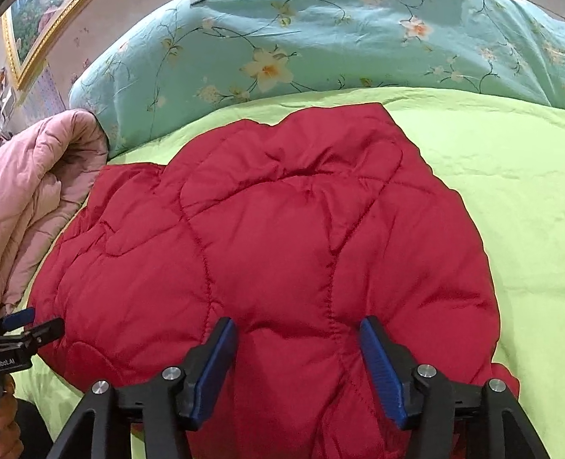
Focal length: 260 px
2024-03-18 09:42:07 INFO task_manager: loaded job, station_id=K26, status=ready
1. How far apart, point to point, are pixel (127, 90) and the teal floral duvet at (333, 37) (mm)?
Straight line: 518 mm.
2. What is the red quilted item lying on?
The red quilted item is lying on a light green sheet.
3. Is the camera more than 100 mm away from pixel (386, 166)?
Yes.
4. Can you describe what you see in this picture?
A puffy red quilted item lies on a light green sheet in front of your gripper's blue-tipped fingers, with a teal floral fabric behind it and a pink padded item at the left.
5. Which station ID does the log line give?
The log line gives the station ID as K26.
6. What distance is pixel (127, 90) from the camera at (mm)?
Somewhere near 525 mm.
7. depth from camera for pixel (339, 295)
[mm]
That's 118 mm.
